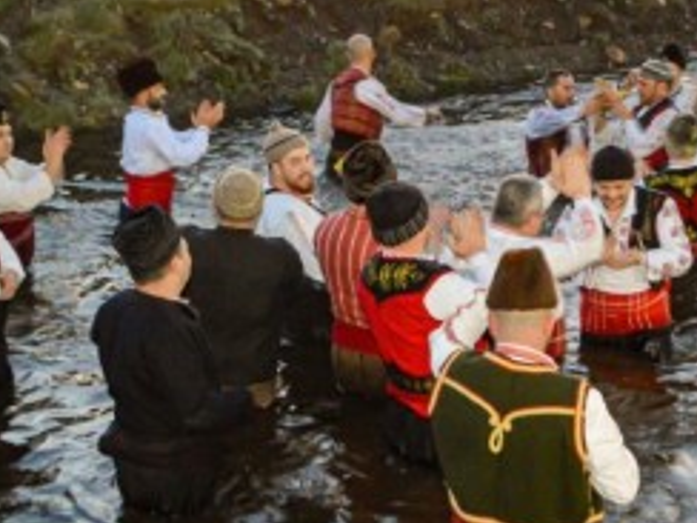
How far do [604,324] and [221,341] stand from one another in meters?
2.88

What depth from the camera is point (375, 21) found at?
21343mm

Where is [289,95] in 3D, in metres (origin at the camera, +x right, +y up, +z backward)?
(-0.80, 2.30, -19.69)

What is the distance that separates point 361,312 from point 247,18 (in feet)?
40.2

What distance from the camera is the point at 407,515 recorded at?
26.1ft

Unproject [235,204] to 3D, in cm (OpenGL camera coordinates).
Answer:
(-65, 33, -823)

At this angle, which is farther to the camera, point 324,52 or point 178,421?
point 324,52

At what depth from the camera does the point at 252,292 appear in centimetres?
852

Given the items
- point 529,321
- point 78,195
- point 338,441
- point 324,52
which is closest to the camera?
point 529,321

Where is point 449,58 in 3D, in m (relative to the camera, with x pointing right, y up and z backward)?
(1.56, 3.11, -21.50)

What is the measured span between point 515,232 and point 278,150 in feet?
6.69

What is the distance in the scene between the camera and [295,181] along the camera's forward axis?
30.4ft

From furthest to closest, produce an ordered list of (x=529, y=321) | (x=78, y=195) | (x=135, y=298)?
(x=78, y=195), (x=135, y=298), (x=529, y=321)

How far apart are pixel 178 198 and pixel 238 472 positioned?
6516mm

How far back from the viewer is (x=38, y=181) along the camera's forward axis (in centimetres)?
1009

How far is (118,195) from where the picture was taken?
1489 centimetres

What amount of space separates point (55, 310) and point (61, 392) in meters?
1.75

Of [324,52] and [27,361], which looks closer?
[27,361]

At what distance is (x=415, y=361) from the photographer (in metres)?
7.70

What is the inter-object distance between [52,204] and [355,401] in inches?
240

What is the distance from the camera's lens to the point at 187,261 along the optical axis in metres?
7.27

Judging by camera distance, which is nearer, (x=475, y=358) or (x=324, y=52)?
(x=475, y=358)

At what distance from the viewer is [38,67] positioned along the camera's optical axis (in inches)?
722
